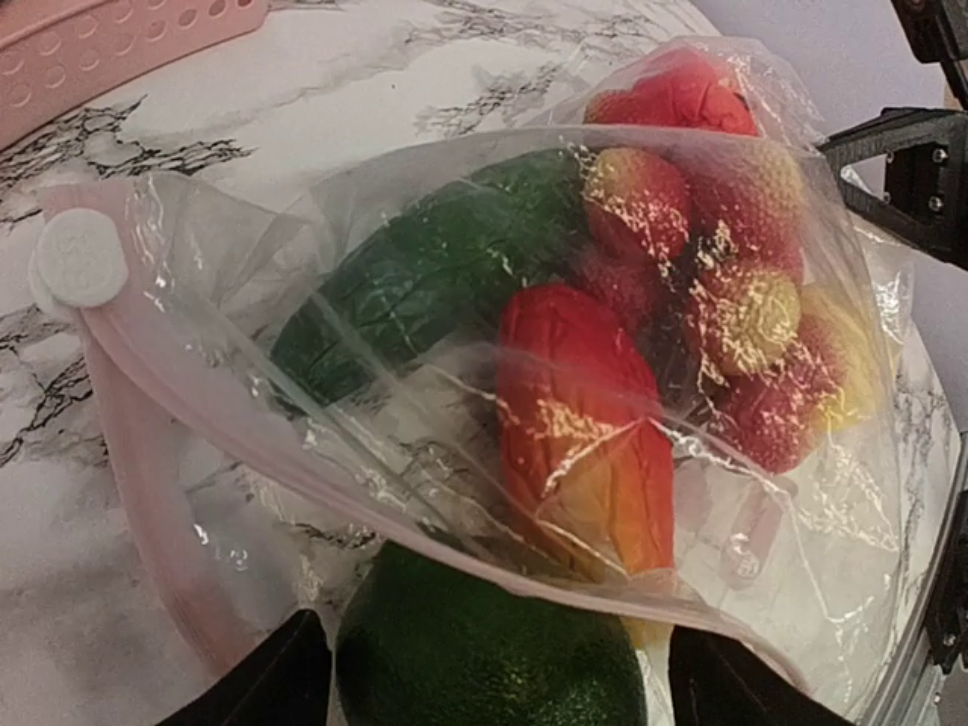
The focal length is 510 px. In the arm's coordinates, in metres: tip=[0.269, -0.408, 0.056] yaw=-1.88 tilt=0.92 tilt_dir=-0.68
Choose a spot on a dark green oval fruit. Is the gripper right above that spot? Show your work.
Dark green oval fruit: at (486, 658)
Where the gripper would land: (498, 638)
Error right in the picture ≈ -0.006 m
Error up in the picture ≈ -0.003 m
Picture right, in the arm's axes = (cos(yaw), sin(yaw)) = (cos(-1.88), sin(-1.88)) = (-0.304, -0.953)
Picture up, in the arm's axes = (-sin(yaw), cos(yaw)) = (0.953, -0.304)
Move = error right × picture right + error up × picture up = -0.006 × (-0.304, -0.953) + (-0.003) × (0.953, -0.304) = (-0.001, 0.007) m
Goal = tip + move = (0.269, -0.408) + (-0.001, 0.007) = (0.268, -0.401) m
Distance to move = √((-0.001)² + 0.007²) = 0.007 m
Lined up (within 0.02 m)? 0.007 < 0.02, so yes
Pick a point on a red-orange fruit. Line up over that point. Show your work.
Red-orange fruit: at (581, 424)
Where the gripper would land: (498, 638)
Error right in the picture ≈ 0.029 m
Error up in the picture ≈ 0.051 m
Picture right, in the arm's axes = (cos(yaw), sin(yaw)) = (cos(-1.88), sin(-1.88)) = (-0.304, -0.953)
Picture up, in the arm's axes = (-sin(yaw), cos(yaw)) = (0.953, -0.304)
Move = error right × picture right + error up × picture up = 0.029 × (-0.304, -0.953) + 0.051 × (0.953, -0.304) = (0.040, -0.043) m
Goal = tip + move = (0.269, -0.408) + (0.040, -0.043) = (0.309, -0.451) m
Distance to move = √(0.040² + (-0.043)²) = 0.059 m
Lined up before the move (within 0.02 m)? 0.059 ≥ 0.02, so no
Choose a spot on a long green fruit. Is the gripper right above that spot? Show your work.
Long green fruit: at (439, 273)
Where the gripper would land: (498, 638)
Error right in the picture ≈ -0.010 m
Error up in the picture ≈ 0.091 m
Picture right, in the arm's axes = (cos(yaw), sin(yaw)) = (cos(-1.88), sin(-1.88)) = (-0.304, -0.953)
Picture up, in the arm's axes = (-sin(yaw), cos(yaw)) = (0.953, -0.304)
Move = error right × picture right + error up × picture up = -0.010 × (-0.304, -0.953) + 0.091 × (0.953, -0.304) = (0.090, -0.018) m
Goal = tip + move = (0.269, -0.408) + (0.090, -0.018) = (0.359, -0.426) m
Distance to move = √(0.090² + (-0.018)²) = 0.092 m
Lined up (within 0.02 m)? 0.092 ≥ 0.02, so no
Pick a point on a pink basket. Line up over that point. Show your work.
Pink basket: at (121, 38)
Where the gripper would land: (498, 638)
Error right in the picture ≈ -0.142 m
Error up in the picture ≈ 0.177 m
Picture right, in the arm's axes = (cos(yaw), sin(yaw)) = (cos(-1.88), sin(-1.88)) = (-0.304, -0.953)
Picture up, in the arm's axes = (-sin(yaw), cos(yaw)) = (0.953, -0.304)
Move = error right × picture right + error up × picture up = -0.142 × (-0.304, -0.953) + 0.177 × (0.953, -0.304) = (0.212, 0.082) m
Goal = tip + move = (0.269, -0.408) + (0.212, 0.082) = (0.481, -0.326) m
Distance to move = √(0.212² + 0.082²) = 0.227 m
Lined up before the move (within 0.02 m)? 0.227 ≥ 0.02, so no
